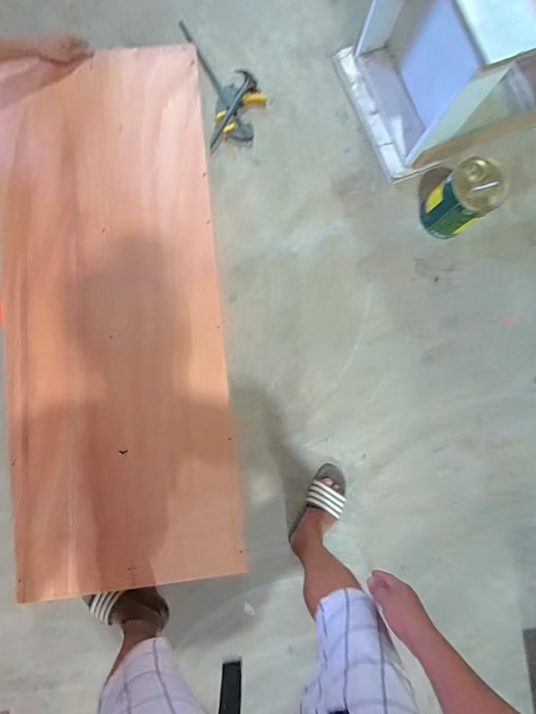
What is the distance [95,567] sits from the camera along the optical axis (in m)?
0.877

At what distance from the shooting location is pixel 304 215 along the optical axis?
1.124 meters

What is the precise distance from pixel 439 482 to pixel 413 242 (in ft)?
2.539

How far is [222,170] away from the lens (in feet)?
3.717

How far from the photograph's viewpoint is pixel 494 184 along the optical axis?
0.976 meters

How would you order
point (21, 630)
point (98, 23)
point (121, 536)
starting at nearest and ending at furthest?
point (121, 536)
point (21, 630)
point (98, 23)

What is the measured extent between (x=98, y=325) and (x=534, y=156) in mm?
1415

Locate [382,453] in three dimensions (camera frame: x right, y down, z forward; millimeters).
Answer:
(365, 308, 1164)

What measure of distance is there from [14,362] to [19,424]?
0.147 metres

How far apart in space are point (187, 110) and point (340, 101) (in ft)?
1.732

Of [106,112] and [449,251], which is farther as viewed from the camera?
[449,251]

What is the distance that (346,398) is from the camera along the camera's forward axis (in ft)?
3.758

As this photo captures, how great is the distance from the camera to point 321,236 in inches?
45.42

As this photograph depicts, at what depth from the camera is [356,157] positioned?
1167 mm

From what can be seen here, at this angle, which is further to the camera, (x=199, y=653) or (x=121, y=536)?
(x=199, y=653)

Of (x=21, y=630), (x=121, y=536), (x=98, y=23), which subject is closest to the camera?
(x=121, y=536)

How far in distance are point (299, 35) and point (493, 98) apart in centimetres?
64.6

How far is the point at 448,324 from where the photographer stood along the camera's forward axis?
1.207 meters

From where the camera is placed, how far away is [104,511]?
2.928 ft

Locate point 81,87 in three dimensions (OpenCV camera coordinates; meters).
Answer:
(-0.466, -0.674, 0.918)

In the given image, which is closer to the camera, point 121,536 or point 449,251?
point 121,536

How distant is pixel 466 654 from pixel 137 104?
178.3 cm

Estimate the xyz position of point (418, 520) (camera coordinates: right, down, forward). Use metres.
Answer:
(0.473, 0.515, 1.151)
